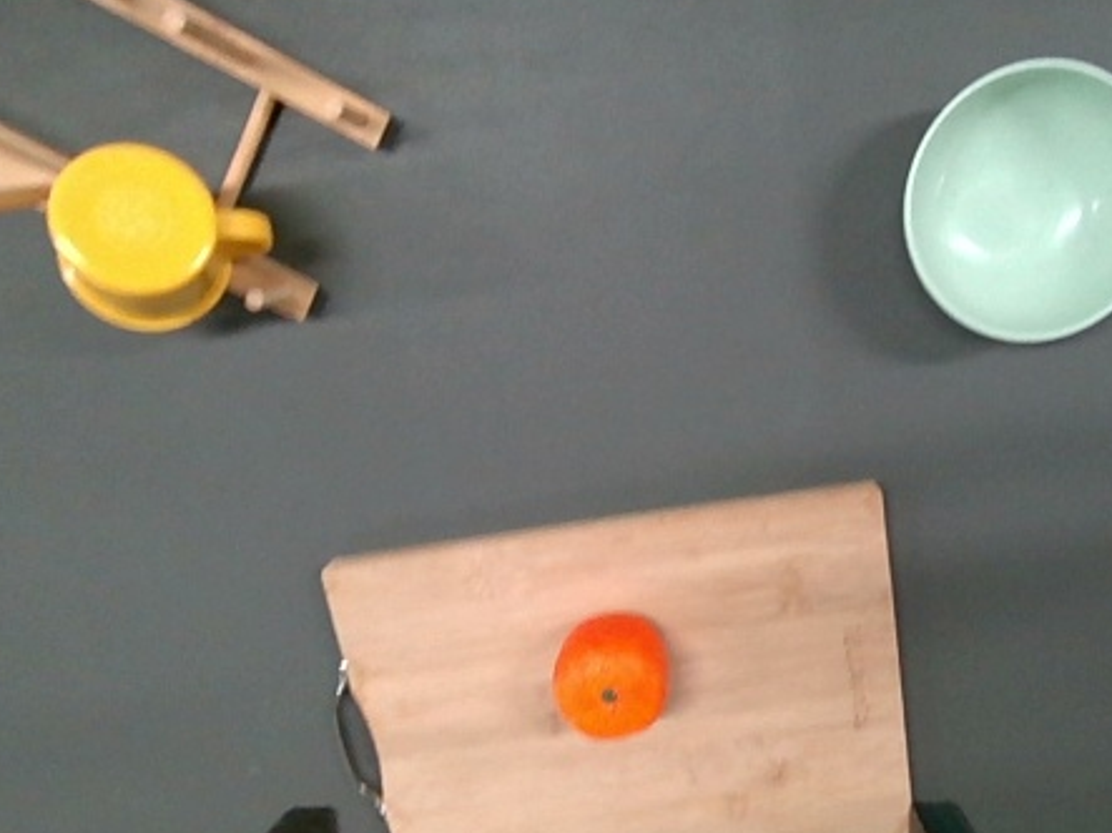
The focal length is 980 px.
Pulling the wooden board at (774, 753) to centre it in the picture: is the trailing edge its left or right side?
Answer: Right
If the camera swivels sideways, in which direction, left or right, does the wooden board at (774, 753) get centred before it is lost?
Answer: Right
